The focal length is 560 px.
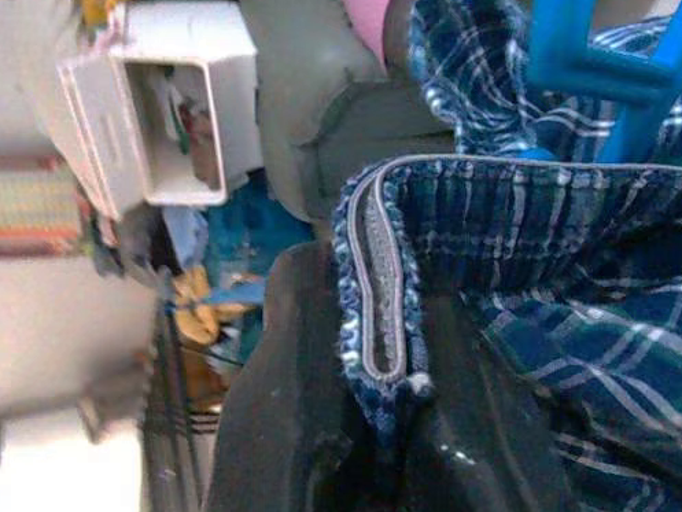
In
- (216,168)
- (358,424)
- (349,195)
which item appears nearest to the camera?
(358,424)

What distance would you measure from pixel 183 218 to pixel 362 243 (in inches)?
49.06

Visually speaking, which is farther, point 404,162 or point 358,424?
point 404,162

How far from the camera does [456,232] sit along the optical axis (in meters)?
0.100

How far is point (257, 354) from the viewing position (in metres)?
0.068

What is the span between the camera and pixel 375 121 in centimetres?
97.2

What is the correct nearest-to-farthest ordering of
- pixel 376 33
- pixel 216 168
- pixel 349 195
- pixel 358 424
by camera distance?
pixel 358 424 < pixel 349 195 < pixel 376 33 < pixel 216 168

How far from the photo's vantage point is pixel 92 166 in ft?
3.559

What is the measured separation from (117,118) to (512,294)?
109.6 centimetres

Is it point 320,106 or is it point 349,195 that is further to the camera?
point 320,106

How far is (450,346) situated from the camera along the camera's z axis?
6.4 cm

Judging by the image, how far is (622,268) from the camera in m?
0.122

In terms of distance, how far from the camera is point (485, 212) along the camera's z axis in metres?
0.101

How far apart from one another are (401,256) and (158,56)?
104.4cm

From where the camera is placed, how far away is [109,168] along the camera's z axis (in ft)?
3.603

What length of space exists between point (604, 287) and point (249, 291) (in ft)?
2.725

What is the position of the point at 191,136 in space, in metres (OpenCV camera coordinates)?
(-0.316, -0.252, 1.152)

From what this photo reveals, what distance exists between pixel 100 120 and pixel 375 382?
3.670ft

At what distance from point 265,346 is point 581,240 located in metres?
0.076

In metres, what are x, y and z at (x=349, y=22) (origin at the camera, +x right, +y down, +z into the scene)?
(0.013, -0.389, 0.913)

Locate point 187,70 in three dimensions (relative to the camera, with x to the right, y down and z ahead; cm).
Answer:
(-31.1, -37.5, 110.1)

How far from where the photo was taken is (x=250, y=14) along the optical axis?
1091 millimetres

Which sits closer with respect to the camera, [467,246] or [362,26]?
[467,246]
